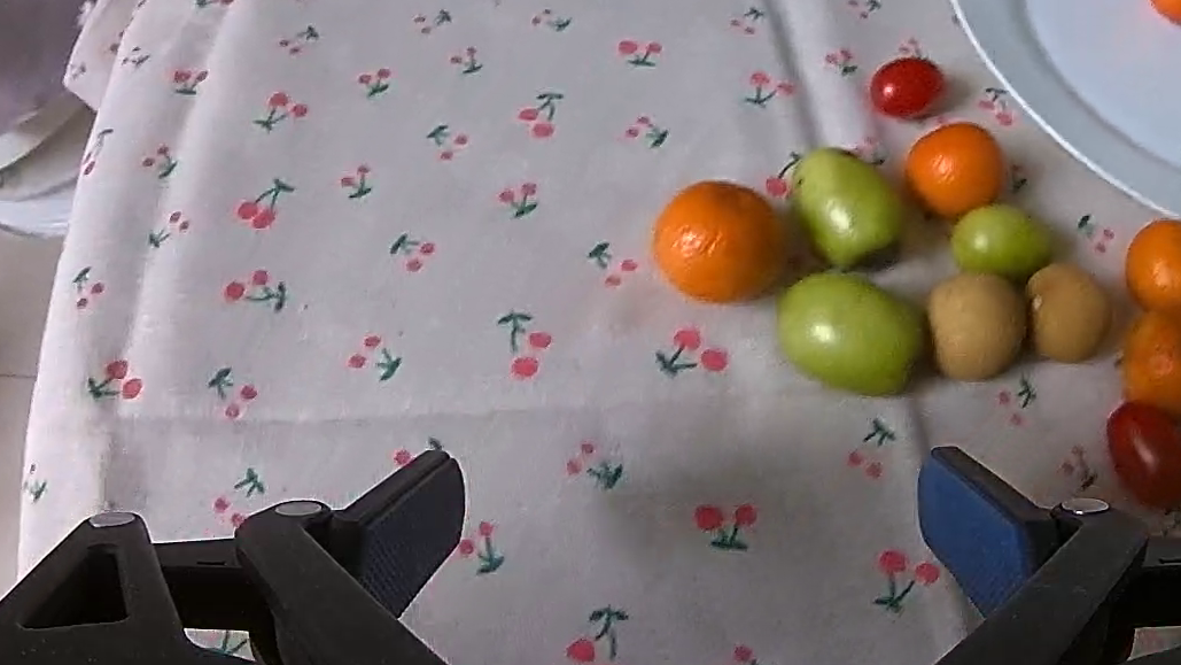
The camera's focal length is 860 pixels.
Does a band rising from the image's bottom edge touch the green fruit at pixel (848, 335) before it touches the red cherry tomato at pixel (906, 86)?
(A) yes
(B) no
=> (A)
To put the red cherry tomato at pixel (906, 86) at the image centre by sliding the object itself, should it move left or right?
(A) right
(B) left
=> (B)
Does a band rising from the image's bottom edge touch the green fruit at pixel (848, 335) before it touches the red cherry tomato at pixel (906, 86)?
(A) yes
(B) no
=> (A)
